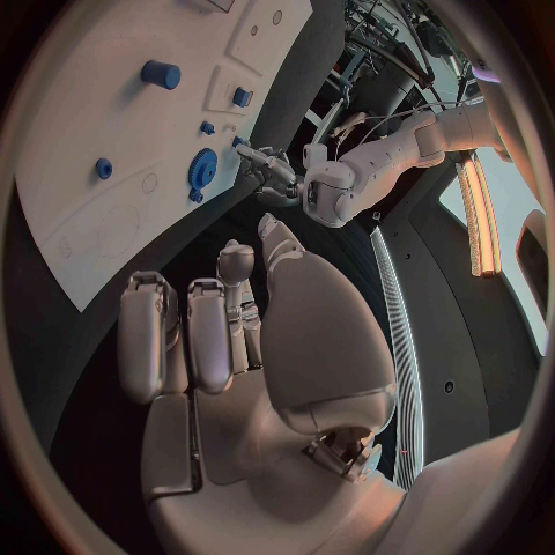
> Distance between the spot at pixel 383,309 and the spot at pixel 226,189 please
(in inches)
78.2 in
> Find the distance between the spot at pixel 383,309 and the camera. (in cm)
161.2 cm
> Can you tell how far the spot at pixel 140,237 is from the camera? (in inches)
7.0 in
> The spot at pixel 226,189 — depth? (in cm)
36.7 cm
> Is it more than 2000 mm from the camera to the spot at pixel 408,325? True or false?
false
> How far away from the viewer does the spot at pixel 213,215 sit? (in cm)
41.4 cm
